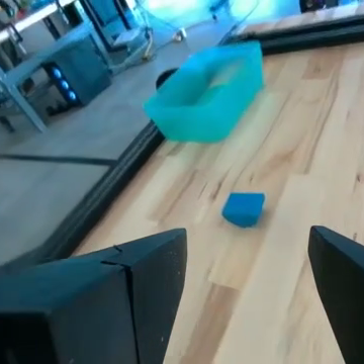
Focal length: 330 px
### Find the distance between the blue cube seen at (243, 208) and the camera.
33.2 centimeters

